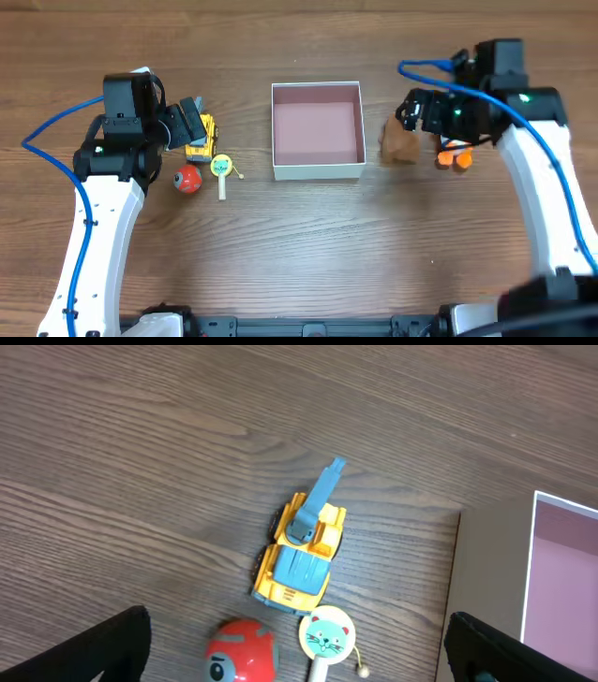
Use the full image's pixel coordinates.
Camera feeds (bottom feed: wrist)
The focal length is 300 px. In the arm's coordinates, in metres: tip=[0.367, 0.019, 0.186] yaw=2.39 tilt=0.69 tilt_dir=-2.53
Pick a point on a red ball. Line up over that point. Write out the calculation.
Red ball: pixel (242, 652)
Spot straight below the gripper: (267, 597)
Offset right in the image ≈ -0.018 m
Offset up in the image ≈ -0.039 m
Image right, in the arm's axes = (cos(yaw), sin(yaw)) = (cos(2.39), sin(2.39)) = (-0.731, 0.683)
Image up, in the arm's axes = (-sin(yaw), cos(yaw)) = (-0.683, -0.731)
Move = offset right × image right + offset up × image up = -0.018 × (-0.731, 0.683) + (-0.039) × (-0.683, -0.731) = (0.040, 0.016) m
New position = tip + move = (0.367, 0.019) + (0.040, 0.016) = (0.407, 0.035) m
Distance to move = √(0.040² + 0.016²) = 0.043 m
Lined up before the move (within 0.02 m)? 0.043 ≥ 0.02, so no
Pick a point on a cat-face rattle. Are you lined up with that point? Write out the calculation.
Cat-face rattle: pixel (326, 636)
Spot straight below the gripper: (267, 597)
Offset right in the image ≈ 0.054 m
Offset up in the image ≈ -0.034 m
Image right, in the arm's axes = (cos(yaw), sin(yaw)) = (cos(2.39), sin(2.39)) = (-0.731, 0.683)
Image up, in the arm's axes = (-sin(yaw), cos(yaw)) = (-0.683, -0.731)
Move = offset right × image right + offset up × image up = 0.054 × (-0.731, 0.683) + (-0.034) × (-0.683, -0.731) = (-0.016, 0.062) m
New position = tip + move = (0.367, 0.019) + (-0.016, 0.062) = (0.351, 0.081) m
Distance to move = √((-0.016)² + 0.062²) = 0.064 m
Lined up (within 0.02 m)? 0.064 ≥ 0.02, so no
